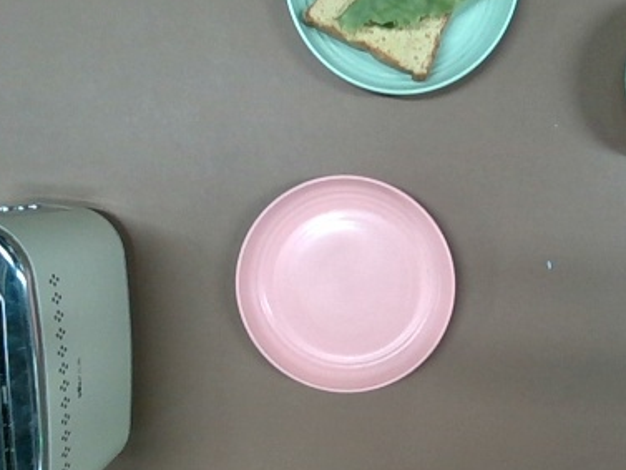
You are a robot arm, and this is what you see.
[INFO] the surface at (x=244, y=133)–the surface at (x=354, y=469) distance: 33.6 centimetres
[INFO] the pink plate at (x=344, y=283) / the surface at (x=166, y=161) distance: 19.6 centimetres
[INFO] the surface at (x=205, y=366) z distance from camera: 62.5 centimetres
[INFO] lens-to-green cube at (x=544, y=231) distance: No green cube in this image
